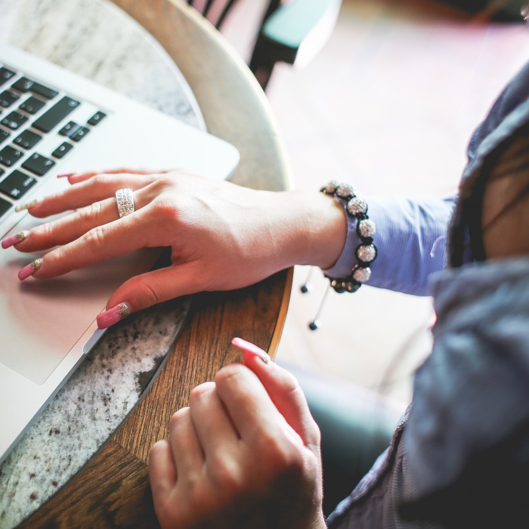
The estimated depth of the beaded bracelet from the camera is 13.0 in.
